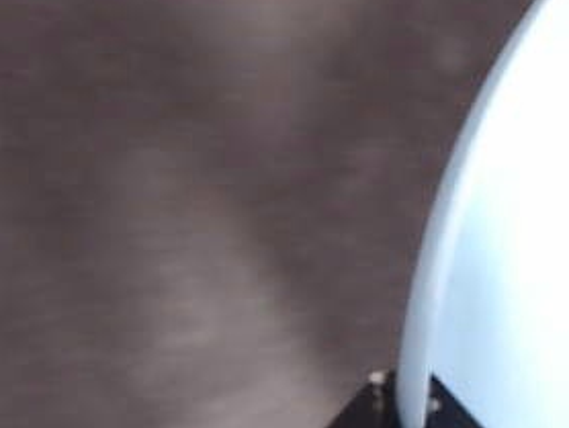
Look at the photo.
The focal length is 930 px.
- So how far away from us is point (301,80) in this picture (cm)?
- 27.0 cm, roughly.
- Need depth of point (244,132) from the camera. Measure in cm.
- I'd estimate 26.6 cm.
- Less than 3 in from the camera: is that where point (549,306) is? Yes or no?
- No
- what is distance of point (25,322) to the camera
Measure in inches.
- That's 9.9 in.
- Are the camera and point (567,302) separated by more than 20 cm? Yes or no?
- No
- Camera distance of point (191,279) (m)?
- It's about 0.256 m away.
